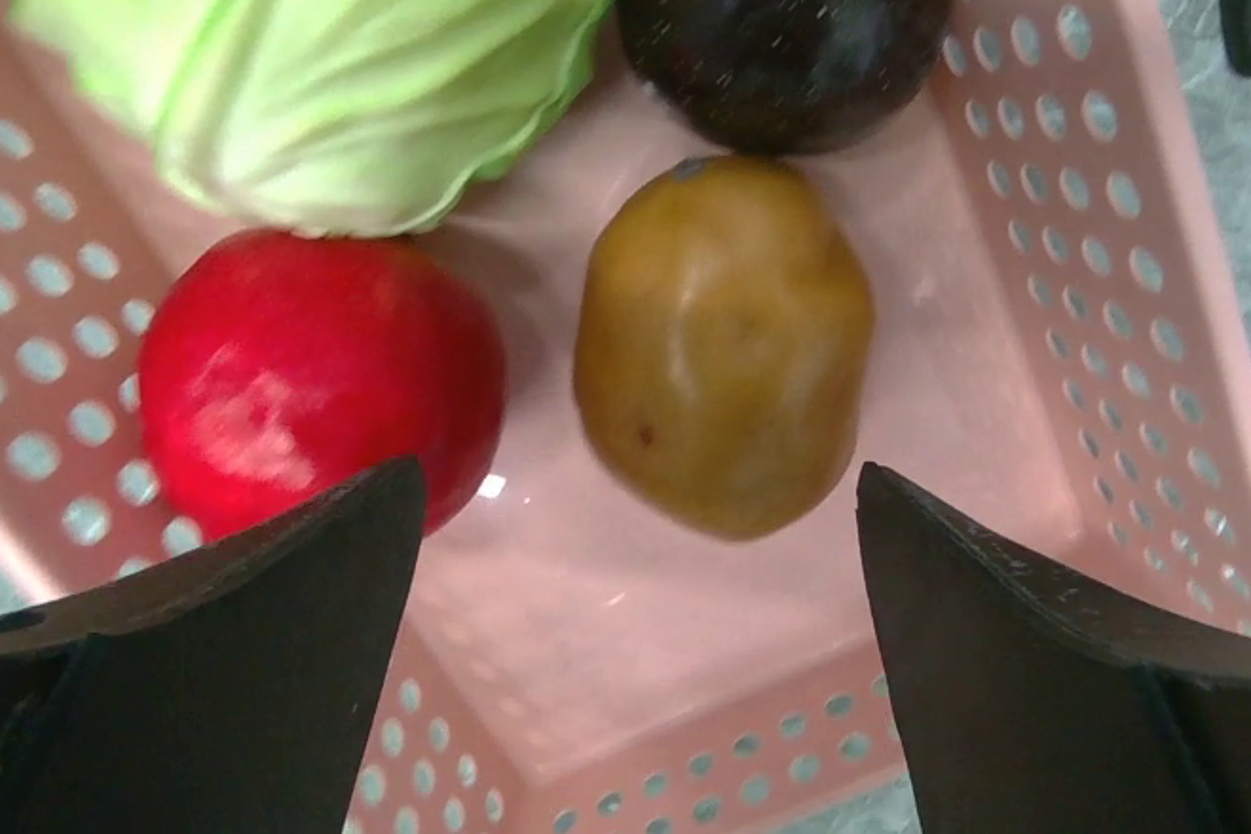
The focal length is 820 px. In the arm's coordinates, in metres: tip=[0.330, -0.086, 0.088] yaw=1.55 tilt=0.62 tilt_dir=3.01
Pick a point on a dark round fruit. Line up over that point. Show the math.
Dark round fruit: pixel (781, 8)
Going straight down, the gripper lands at: (634, 438)
Offset right in the picture ≈ 0.025 m
Offset up in the picture ≈ 0.082 m
Picture right, in the arm's axes = (cos(yaw), sin(yaw)) = (cos(1.55), sin(1.55)) = (0.021, 1.000)
Picture up, in the arm's axes = (-sin(yaw), cos(yaw)) = (-1.000, 0.021)
Move = offset right · picture right + offset up · picture up = 0.025 · (0.021, 1.000) + 0.082 · (-1.000, 0.021) = (-0.081, 0.027) m
Target = tip + move = (0.330, -0.086) + (-0.081, 0.027) = (0.249, -0.059) m
Distance to move = √((-0.081)² + 0.027²) = 0.085 m
Lined up to begin with (within 0.02 m)? 0.085 ≥ 0.02, so no
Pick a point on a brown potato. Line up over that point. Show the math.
Brown potato: pixel (724, 341)
Going straight down, the gripper lands at: (634, 438)
Offset right in the picture ≈ 0.018 m
Offset up in the picture ≈ 0.022 m
Picture right, in the arm's axes = (cos(yaw), sin(yaw)) = (cos(1.55), sin(1.55)) = (0.021, 1.000)
Picture up, in the arm's axes = (-sin(yaw), cos(yaw)) = (-1.000, 0.021)
Move = offset right · picture right + offset up · picture up = 0.018 · (0.021, 1.000) + 0.022 · (-1.000, 0.021) = (-0.022, 0.018) m
Target = tip + move = (0.330, -0.086) + (-0.022, 0.018) = (0.308, -0.068) m
Distance to move = √((-0.022)² + 0.018²) = 0.028 m
Lined up to begin with (within 0.02 m)? 0.028 ≥ 0.02, so no
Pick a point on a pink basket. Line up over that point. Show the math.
Pink basket: pixel (1101, 208)
Going straight down, the gripper lands at: (634, 438)
Offset right in the picture ≈ 0.086 m
Offset up in the picture ≈ 0.048 m
Picture right, in the arm's axes = (cos(yaw), sin(yaw)) = (cos(1.55), sin(1.55)) = (0.021, 1.000)
Picture up, in the arm's axes = (-sin(yaw), cos(yaw)) = (-1.000, 0.021)
Move = offset right · picture right + offset up · picture up = 0.086 · (0.021, 1.000) + 0.048 · (-1.000, 0.021) = (-0.046, 0.087) m
Target = tip + move = (0.330, -0.086) + (-0.046, 0.087) = (0.284, 0.001) m
Distance to move = √((-0.046)² + 0.087²) = 0.098 m
Lined up to begin with (within 0.02 m)? 0.098 ≥ 0.02, so no
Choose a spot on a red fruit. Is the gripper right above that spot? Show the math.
Red fruit: pixel (316, 379)
Going straight down, the gripper lands at: (634, 438)
Offset right in the picture ≈ -0.058 m
Offset up in the picture ≈ 0.018 m
Picture right, in the arm's axes = (cos(yaw), sin(yaw)) = (cos(1.55), sin(1.55)) = (0.021, 1.000)
Picture up, in the arm's axes = (-sin(yaw), cos(yaw)) = (-1.000, 0.021)
Move = offset right · picture right + offset up · picture up = -0.058 · (0.021, 1.000) + 0.018 · (-1.000, 0.021) = (-0.019, -0.058) m
Target = tip + move = (0.330, -0.086) + (-0.019, -0.058) = (0.311, -0.144) m
Distance to move = √((-0.019)² + (-0.058)²) = 0.061 m
Lined up (within 0.02 m)? 0.061 ≥ 0.02, so no
